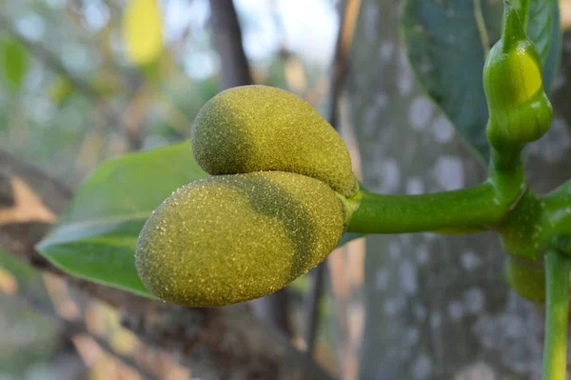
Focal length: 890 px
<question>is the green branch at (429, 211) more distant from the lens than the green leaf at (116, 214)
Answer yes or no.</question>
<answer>no</answer>
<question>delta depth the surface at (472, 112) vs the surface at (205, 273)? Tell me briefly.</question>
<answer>Something like 8.4cm.</answer>
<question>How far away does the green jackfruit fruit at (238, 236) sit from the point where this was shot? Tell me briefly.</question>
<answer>17.7cm from the camera.</answer>
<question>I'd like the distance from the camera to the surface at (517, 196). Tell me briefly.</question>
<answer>It's about 21.0cm away.</answer>
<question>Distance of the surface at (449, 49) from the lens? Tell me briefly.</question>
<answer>Somewhere near 27.5cm.</answer>
